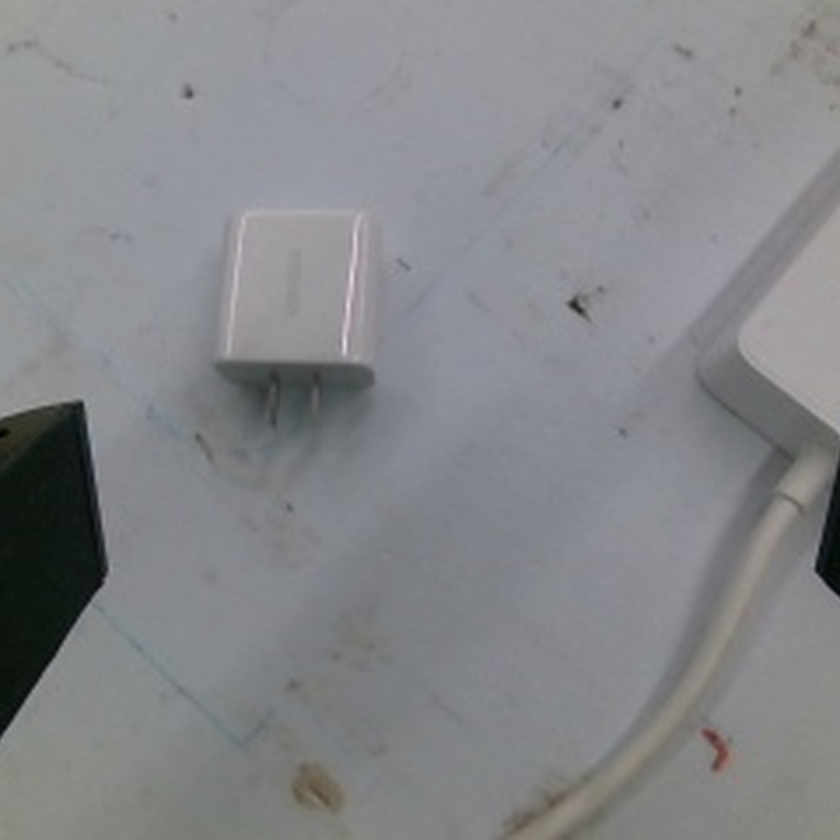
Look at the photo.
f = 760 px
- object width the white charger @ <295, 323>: 4.4 cm
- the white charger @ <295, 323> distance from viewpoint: 22.3 cm
